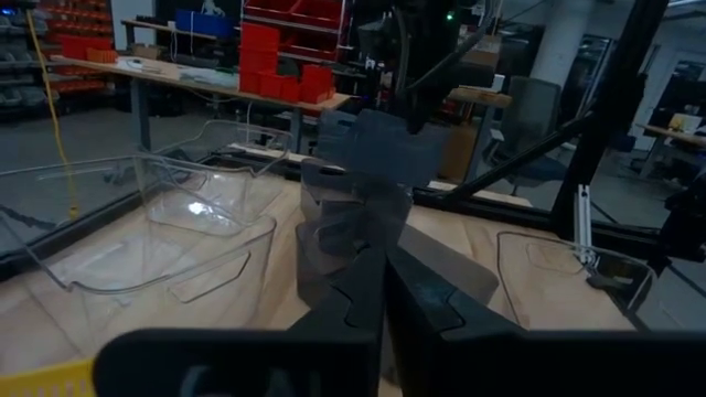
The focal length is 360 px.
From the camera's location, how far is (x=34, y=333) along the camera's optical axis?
316mm

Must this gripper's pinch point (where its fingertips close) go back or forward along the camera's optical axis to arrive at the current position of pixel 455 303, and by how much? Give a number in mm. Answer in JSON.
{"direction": "back", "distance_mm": 41}

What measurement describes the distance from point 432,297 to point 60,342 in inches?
14.96

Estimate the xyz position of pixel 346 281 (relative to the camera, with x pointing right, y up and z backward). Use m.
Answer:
(-0.002, -0.017, -0.077)

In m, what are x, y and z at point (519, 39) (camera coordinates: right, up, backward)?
(1.981, 1.968, -4.286)

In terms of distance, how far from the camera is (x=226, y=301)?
1.131 ft

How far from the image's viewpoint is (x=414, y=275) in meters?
0.08

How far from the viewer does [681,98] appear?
15.067 ft

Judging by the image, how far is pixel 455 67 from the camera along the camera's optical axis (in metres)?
0.34

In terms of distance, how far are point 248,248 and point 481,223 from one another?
0.53m

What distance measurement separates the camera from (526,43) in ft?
14.08

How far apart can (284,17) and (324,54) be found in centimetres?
51.2

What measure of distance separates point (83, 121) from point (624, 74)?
4480 mm

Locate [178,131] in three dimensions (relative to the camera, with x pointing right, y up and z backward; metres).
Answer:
(-1.758, 0.695, -3.526)

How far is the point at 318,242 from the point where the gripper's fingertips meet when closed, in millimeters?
271

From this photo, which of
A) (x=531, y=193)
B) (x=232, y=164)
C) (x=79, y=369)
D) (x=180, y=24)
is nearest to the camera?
(x=79, y=369)

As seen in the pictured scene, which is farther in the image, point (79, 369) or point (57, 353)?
point (57, 353)

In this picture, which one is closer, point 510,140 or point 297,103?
point 297,103

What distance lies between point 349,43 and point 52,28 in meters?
2.91

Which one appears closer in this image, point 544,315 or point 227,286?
point 227,286

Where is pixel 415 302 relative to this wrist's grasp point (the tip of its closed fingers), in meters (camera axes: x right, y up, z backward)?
(0.002, -0.001, 0.037)

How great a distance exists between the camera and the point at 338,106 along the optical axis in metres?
2.17

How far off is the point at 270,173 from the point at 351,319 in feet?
2.36

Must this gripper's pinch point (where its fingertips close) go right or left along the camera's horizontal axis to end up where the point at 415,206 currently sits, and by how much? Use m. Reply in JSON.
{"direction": "right", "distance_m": 0.114}

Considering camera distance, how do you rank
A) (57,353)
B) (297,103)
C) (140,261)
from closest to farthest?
1. (57,353)
2. (140,261)
3. (297,103)

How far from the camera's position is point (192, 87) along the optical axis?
2118mm

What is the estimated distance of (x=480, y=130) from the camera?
243.0cm
